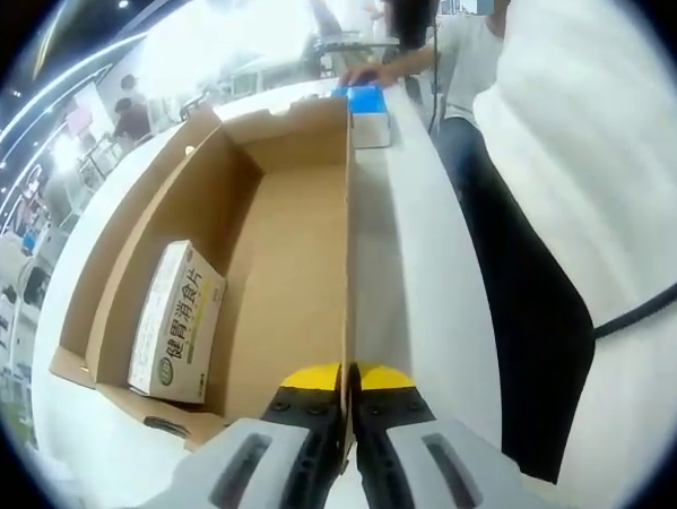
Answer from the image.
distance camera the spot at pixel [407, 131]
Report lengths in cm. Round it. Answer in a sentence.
The depth of the spot at pixel [407, 131] is 32 cm.
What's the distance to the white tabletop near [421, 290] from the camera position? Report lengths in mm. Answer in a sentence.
The white tabletop near [421, 290] sits 183 mm from the camera.
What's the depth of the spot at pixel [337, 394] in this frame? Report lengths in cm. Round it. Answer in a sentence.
The spot at pixel [337, 394] is at a depth of 8 cm.
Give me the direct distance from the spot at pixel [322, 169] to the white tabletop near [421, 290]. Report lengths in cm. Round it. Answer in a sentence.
Measured point to point, the spot at pixel [322, 169] and the white tabletop near [421, 290] are 18 cm apart.
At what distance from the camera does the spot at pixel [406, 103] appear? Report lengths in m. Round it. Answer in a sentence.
The depth of the spot at pixel [406, 103] is 0.39 m.
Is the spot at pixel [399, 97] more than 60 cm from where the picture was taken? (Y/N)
N
